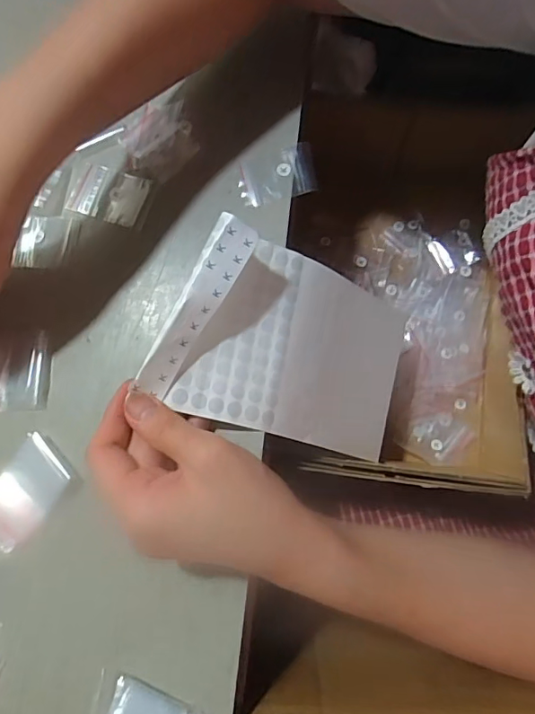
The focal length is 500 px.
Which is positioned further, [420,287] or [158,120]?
[420,287]

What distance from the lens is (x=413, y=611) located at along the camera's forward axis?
0.29m

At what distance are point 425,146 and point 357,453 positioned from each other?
0.28m

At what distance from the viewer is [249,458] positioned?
26.2 centimetres

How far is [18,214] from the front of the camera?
279 mm

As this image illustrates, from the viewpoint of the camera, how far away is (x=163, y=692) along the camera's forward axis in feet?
0.96

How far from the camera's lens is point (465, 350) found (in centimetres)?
44.8

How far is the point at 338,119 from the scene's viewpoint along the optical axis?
1.390 feet

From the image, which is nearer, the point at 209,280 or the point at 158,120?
the point at 209,280

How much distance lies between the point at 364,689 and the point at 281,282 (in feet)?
0.90

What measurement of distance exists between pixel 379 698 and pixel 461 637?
2.89 inches

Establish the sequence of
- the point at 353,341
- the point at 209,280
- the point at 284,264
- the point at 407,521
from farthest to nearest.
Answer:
the point at 407,521 → the point at 353,341 → the point at 284,264 → the point at 209,280

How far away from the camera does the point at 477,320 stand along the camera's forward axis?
458mm

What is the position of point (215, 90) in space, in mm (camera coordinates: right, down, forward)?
(-43, -223, 416)

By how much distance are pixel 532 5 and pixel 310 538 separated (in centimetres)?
28.0

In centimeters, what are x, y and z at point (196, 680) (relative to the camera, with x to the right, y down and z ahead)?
(-4.1, 18.4, 29.4)

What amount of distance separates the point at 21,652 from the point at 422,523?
1.017ft

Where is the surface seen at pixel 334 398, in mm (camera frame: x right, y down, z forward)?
(49, 30, 368)

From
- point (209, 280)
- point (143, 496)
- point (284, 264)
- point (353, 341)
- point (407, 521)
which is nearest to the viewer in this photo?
point (143, 496)

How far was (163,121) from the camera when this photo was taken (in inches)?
14.74

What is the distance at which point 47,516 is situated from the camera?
0.32m

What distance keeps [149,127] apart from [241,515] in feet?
0.95
